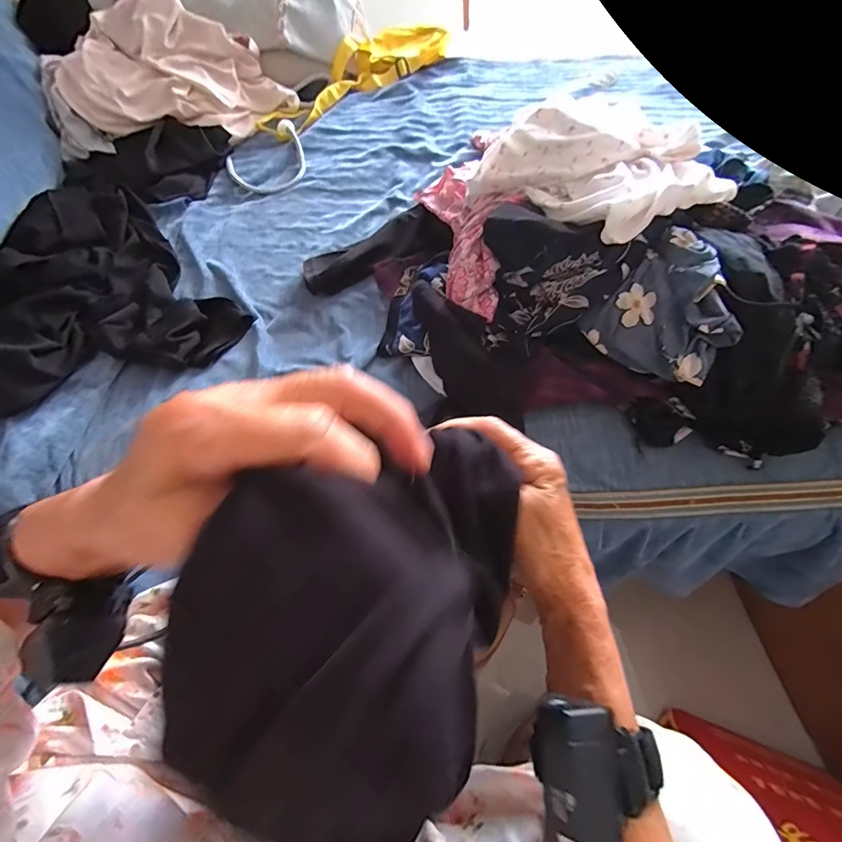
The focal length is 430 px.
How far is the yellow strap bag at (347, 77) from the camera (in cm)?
76.9
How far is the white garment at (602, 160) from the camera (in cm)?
45.3
